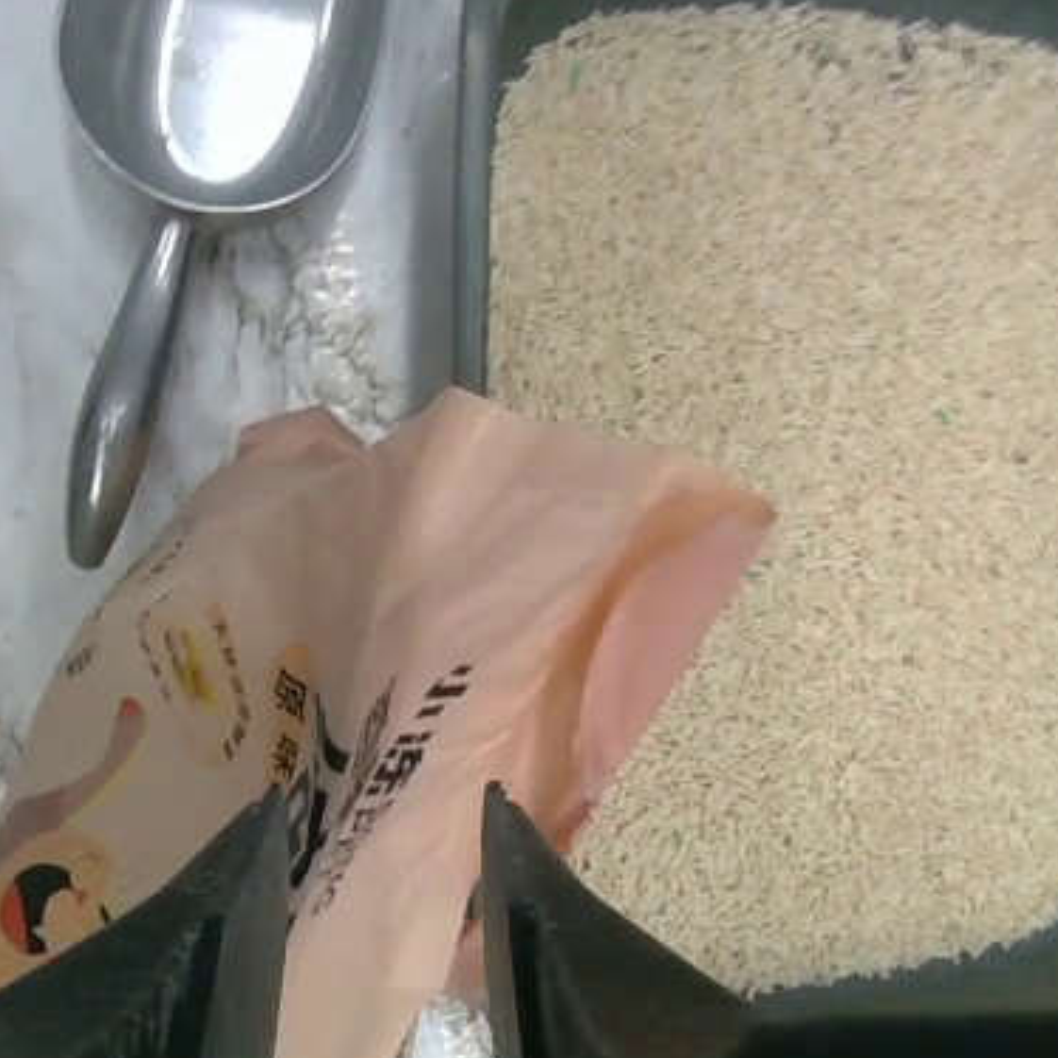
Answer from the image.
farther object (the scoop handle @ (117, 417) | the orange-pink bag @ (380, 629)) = The scoop handle
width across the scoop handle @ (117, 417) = 1.8 cm
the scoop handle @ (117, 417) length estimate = 9.6 cm
